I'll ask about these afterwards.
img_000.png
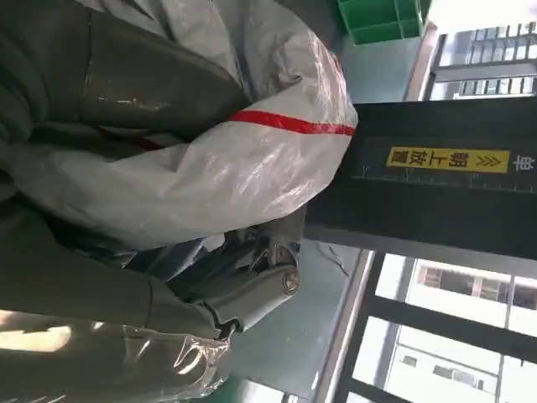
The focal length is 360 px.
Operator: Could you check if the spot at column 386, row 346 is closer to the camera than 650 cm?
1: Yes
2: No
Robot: 1: Yes
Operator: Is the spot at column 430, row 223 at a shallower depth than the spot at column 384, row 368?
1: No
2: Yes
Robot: 2: Yes
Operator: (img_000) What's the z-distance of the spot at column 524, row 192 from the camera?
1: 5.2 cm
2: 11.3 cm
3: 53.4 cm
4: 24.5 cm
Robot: 4: 24.5 cm
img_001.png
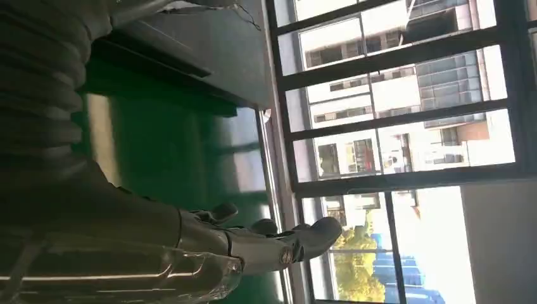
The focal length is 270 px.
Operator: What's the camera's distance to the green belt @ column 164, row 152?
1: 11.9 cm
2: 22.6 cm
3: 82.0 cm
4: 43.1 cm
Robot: 4: 43.1 cm
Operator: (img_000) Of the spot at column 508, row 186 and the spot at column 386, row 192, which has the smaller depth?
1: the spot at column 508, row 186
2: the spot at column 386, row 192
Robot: 1: the spot at column 508, row 186
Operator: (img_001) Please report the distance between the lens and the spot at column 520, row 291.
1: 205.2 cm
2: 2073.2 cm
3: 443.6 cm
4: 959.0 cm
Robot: 1: 205.2 cm
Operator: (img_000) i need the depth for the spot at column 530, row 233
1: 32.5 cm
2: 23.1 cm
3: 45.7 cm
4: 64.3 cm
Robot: 2: 23.1 cm
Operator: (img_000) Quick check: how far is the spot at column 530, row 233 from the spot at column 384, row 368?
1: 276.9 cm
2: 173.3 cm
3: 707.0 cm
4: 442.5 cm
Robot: 1: 276.9 cm
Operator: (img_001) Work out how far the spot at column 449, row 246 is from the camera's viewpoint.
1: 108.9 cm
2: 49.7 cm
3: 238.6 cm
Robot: 3: 238.6 cm
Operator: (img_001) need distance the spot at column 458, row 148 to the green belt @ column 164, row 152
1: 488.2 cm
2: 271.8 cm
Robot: 2: 271.8 cm
